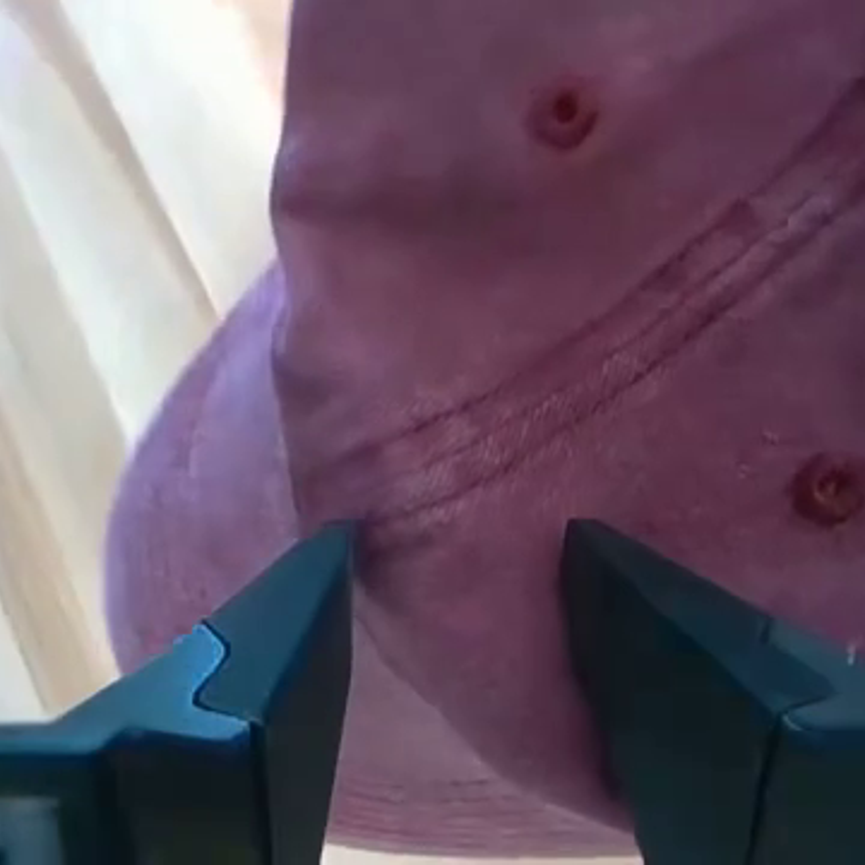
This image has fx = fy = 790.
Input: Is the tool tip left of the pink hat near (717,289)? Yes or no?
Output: yes
